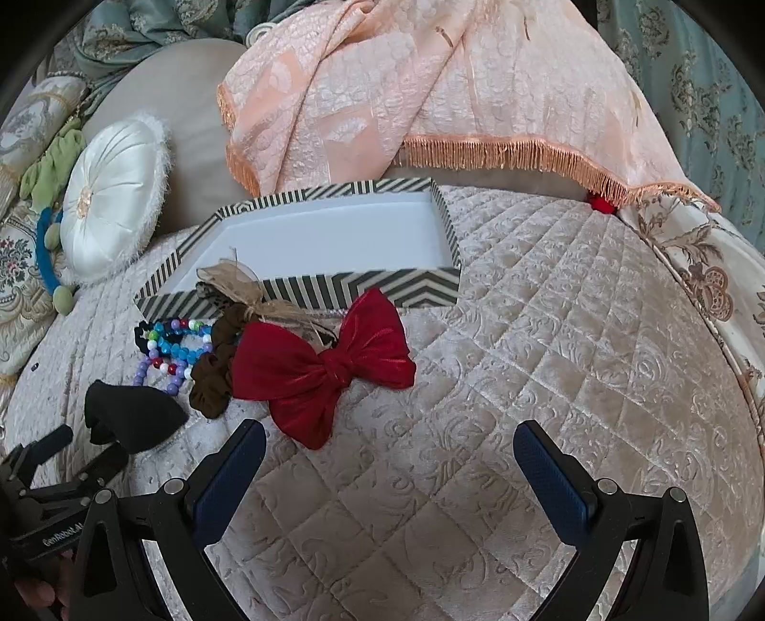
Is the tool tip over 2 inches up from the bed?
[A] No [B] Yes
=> [A]
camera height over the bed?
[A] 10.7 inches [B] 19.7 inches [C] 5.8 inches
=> [C]
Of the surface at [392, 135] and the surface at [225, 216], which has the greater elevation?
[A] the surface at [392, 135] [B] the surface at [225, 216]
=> [A]
